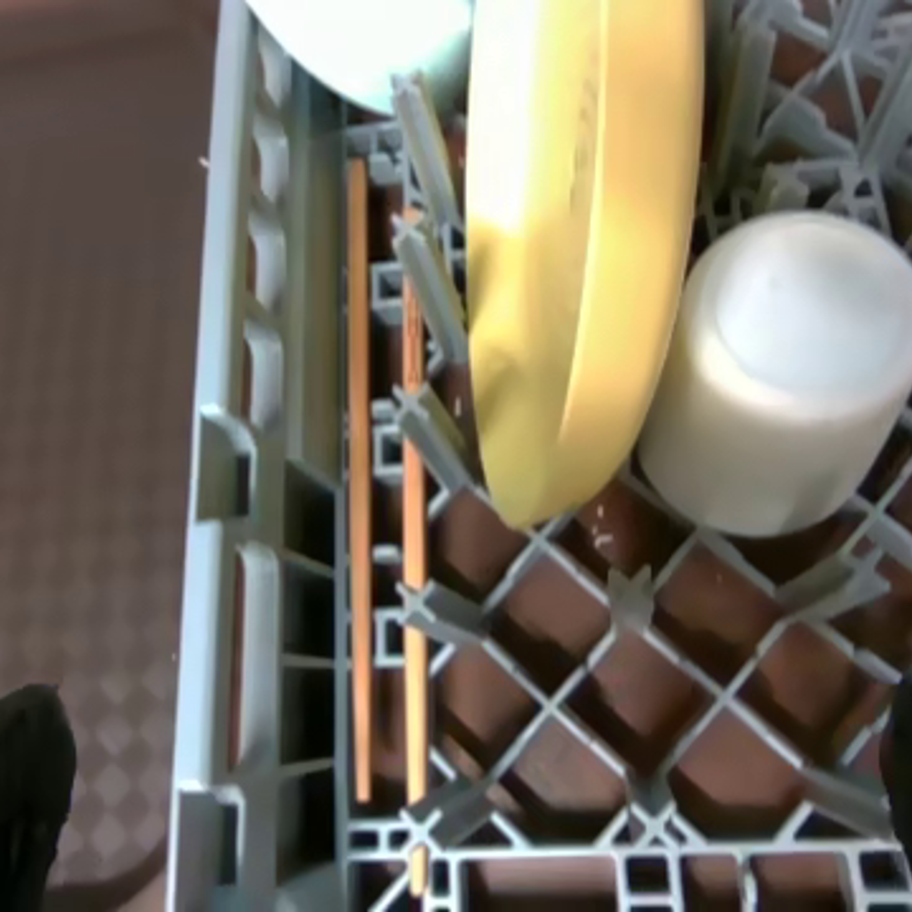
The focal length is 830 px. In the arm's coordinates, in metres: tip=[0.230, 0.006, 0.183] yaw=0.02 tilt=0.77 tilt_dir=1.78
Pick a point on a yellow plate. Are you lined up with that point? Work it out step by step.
Yellow plate: pixel (589, 300)
Going straight down, the gripper lands at: (567, 737)
Gap right in the picture ~ 0.017 m
Gap up in the picture ~ 0.071 m
Picture right, in the arm's axes = (cos(yaw), sin(yaw)) = (cos(0.02), sin(0.02)) = (1.000, 0.020)
Picture up, in the arm's axes = (-sin(yaw), cos(yaw)) = (-0.020, 1.000)
Move = gap right * picture right + gap up * picture up = 0.017 * (1.000, 0.020) + 0.071 * (-0.020, 1.000) = (0.016, 0.071) m
Target = tip + move = (0.230, 0.006) + (0.016, 0.071) = (0.246, 0.077) m
Distance to move = sqrt(0.016**2 + 0.071**2) = 0.073 m
Lined up (within 0.02 m)? 0.073 >= 0.02, so no
